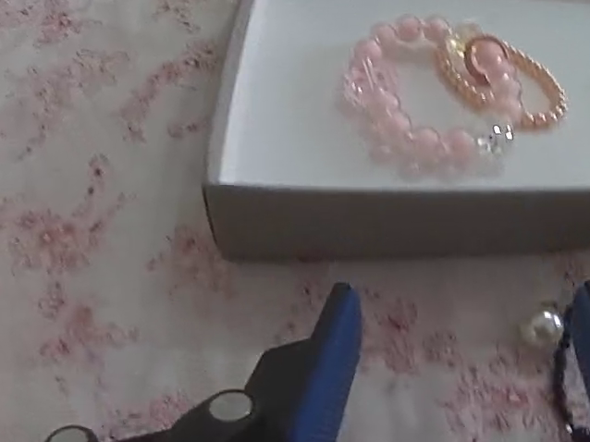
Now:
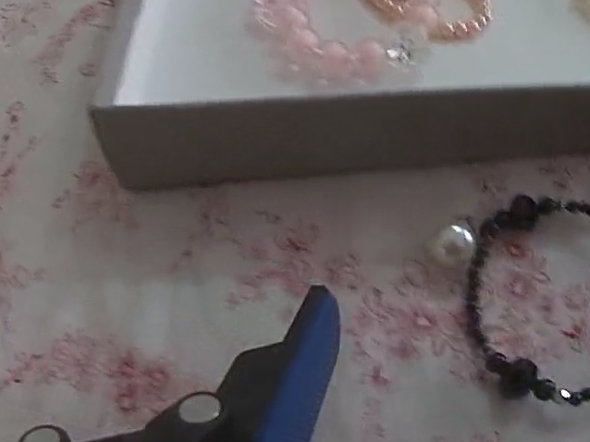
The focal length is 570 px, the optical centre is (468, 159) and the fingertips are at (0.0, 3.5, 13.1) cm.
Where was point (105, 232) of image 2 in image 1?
[204, 299]
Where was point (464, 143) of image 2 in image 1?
[548, 234]
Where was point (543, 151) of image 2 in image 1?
out of view
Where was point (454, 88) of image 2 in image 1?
[543, 188]
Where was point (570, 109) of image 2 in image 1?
out of view
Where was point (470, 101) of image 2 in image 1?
[565, 202]
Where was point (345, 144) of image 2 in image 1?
[447, 233]
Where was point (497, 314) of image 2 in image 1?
[579, 391]
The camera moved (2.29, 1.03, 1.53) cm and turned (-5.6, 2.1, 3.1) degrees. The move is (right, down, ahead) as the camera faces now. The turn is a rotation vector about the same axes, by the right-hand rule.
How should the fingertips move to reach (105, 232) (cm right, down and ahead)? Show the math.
Same point in image 1: (204, 299)
Lens distortion: too large to triangulate
Depth: about 14.3 cm
Right of the camera: about -10.8 cm
Down from the camera: about 2.2 cm
Offset = (right, down, depth) - fingertips = (-10.8, 2.2, 14.3) - (0.0, 3.5, 13.1) = (-10.8, -1.3, 1.2) cm
Is that point where the fingertips would close? no
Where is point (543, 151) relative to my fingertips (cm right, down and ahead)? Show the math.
Same point in image 1: out of view, so can't triangulate
Depth: about 18.8 cm
Right of the camera = (x - centre x) * depth / focal length = (543 - 468) * 18.8 / 570 = 2.5 cm
Down from the camera = (y - centre y) * depth / focal length = (151 - 159) * 18.8 / 570 = -0.3 cm
Offset = (right, down, depth) - fingertips = (2.5, -0.3, 18.8) - (0.0, 3.5, 13.1) = (2.5, -3.8, 5.7) cm
Is that point where the fingertips would close? no
